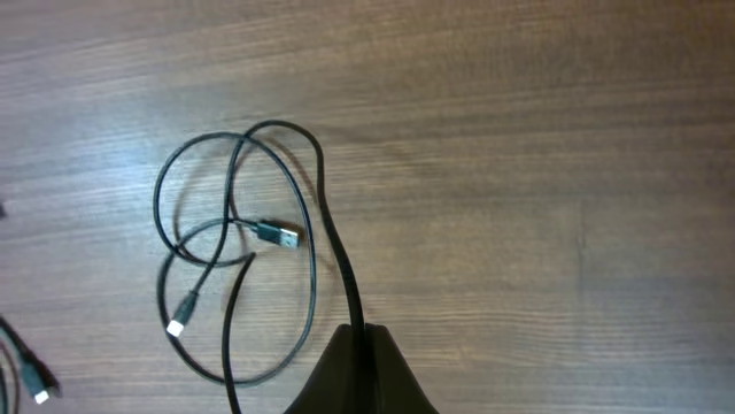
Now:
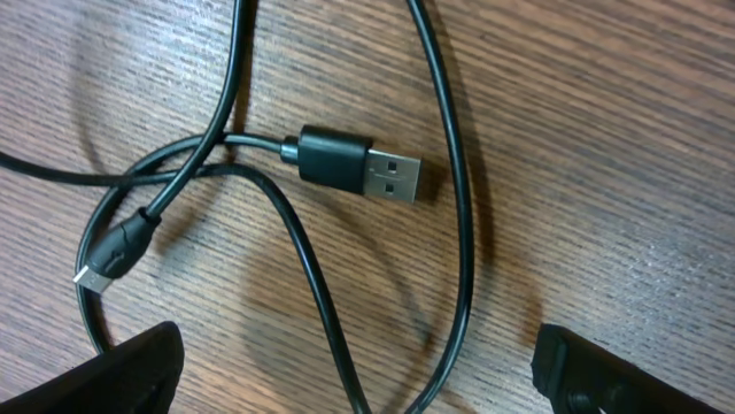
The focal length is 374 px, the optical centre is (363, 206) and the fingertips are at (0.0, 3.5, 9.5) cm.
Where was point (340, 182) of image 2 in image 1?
[271, 239]
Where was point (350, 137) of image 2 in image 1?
[272, 222]
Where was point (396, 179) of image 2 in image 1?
[290, 240]
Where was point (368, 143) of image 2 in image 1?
[280, 227]
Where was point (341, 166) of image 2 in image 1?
[272, 234]
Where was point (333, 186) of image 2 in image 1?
[269, 240]
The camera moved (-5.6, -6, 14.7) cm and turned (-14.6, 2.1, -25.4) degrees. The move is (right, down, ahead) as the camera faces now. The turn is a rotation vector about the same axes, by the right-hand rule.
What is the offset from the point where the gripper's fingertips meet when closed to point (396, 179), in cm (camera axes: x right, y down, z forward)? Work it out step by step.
Same point in image 1: (290, 240)
Lens distortion: small
With the camera's turn undone = (290, 240) rotated by (14.6, -2.1, 25.4) degrees = (288, 108)
Parallax in x = 288 - 396 = -108 px
Pixels from centre = 288 - 363 = -75 px
Depth = (focal length · move right - pixels from centre · move ahead) / parallax = (374 · (-5.6) - (-75) · 14.7) / (-108) = (-2094.4 - (-1102.5)) / (-108) = -991.9 / (-108) = 9.2 cm
Right of the camera = (x - centre x) · depth / focal length = (396 - 363) · 9.2 / 374 = 0.8 cm
Down from the camera = (y - centre y) · depth / focal length = (179 - 206) · 9.2 / 374 = -0.7 cm
From the fingertips = (right, down, depth) - fingertips = (0.8, -0.7, 9.2) - (0.0, 3.5, 9.5) = (0.8, -4.2, -0.3) cm
If I closed now, would that point be between the fingertips? no
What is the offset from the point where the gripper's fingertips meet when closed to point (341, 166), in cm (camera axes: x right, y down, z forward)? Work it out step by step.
Same point in image 1: (272, 234)
Lens distortion: small
With the camera's turn undone = (272, 234) rotated by (14.6, -2.1, 25.4) degrees = (273, 94)
Parallax in y = 94 - 166 = -72 px
Pixels from centre = 94 - 206 = -112 px
Depth = (focal length · move down - pixels from centre · move ahead) / parallax = (374 · (-6) - (-112) · 14.7) / (-72) = (-2244 - (-1646.4)) / (-72) = -597.6 / (-72) = 8.3 cm
Right of the camera = (x - centre x) · depth / focal length = (341 - 363) · 8.3 / 374 = -0.5 cm
Down from the camera = (y - centre y) · depth / focal length = (166 - 206) · 8.3 / 374 = -0.9 cm
From the fingertips = (right, down, depth) - fingertips = (-0.5, -0.9, 8.3) - (0.0, 3.5, 9.5) = (-0.5, -4.4, -1.2) cm
If I closed now, would that point be between the fingertips? no
